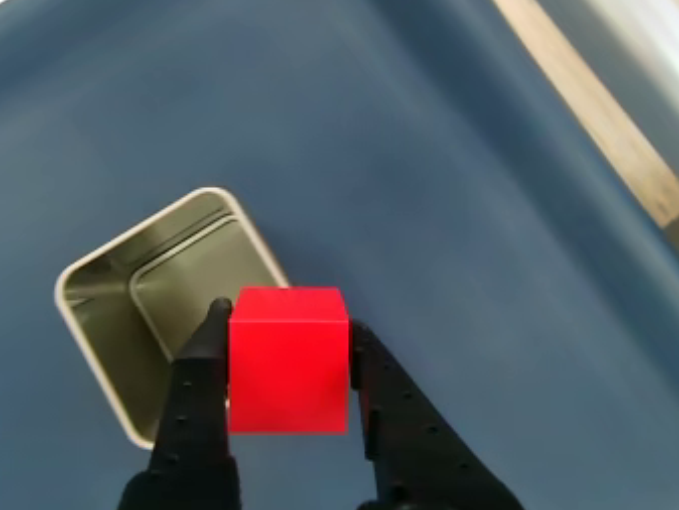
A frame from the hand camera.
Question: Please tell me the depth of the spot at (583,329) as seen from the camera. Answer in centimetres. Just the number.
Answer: 28.0

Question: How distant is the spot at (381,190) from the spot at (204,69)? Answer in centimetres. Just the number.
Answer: 11.8

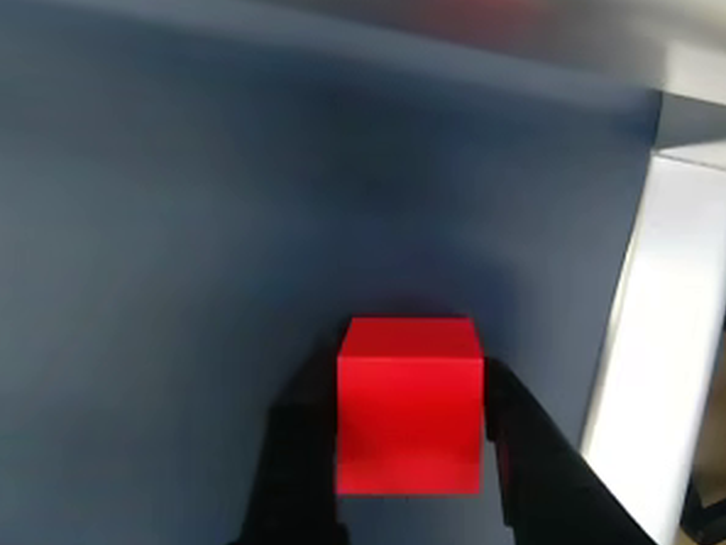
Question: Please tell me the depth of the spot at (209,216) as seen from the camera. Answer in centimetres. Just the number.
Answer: 16.8

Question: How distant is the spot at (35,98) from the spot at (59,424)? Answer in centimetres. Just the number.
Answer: 8.6

